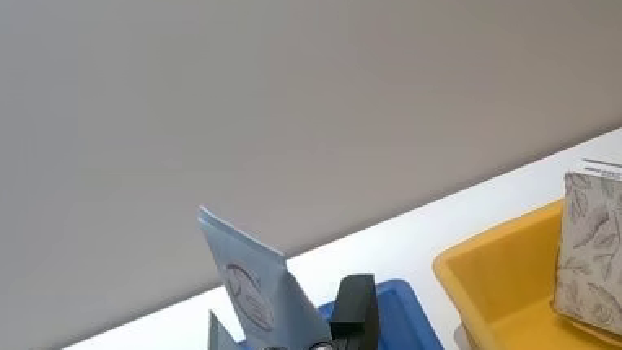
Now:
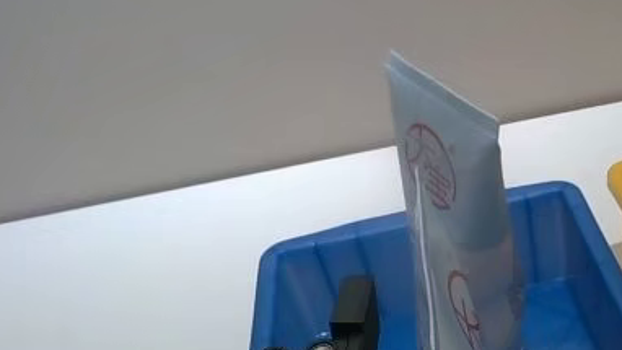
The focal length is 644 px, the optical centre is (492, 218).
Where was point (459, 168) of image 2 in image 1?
[269, 296]
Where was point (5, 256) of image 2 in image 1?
out of view
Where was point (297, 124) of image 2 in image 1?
[158, 266]
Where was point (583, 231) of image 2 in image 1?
[413, 321]
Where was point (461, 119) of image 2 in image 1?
[260, 256]
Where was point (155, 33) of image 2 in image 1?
out of view
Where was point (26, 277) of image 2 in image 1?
out of view
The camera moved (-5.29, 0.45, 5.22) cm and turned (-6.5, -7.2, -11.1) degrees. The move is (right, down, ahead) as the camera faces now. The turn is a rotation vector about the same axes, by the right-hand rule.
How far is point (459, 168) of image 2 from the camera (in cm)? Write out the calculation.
In image 1: (269, 296)
Lens distortion: small
With the camera's turn undone = (269, 296) rotated by (6.5, 7.2, 11.1) degrees = (353, 187)
Parallax in x = 353 − 459 = -106 px
Pixels from centre = 353 − 492 = -139 px
Depth = (focal length × move right − pixels from centre × move ahead) / parallax = (644 × (-5.29) − (-139) × 5.22) / (-106) = (-3406.76 − (-725.58)) / (-106) = -2681.18 / (-106) = 25.3 cm
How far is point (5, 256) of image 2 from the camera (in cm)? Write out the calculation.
In image 1: out of view, so can't triangulate
Depth by eye ≈ 46.7 cm
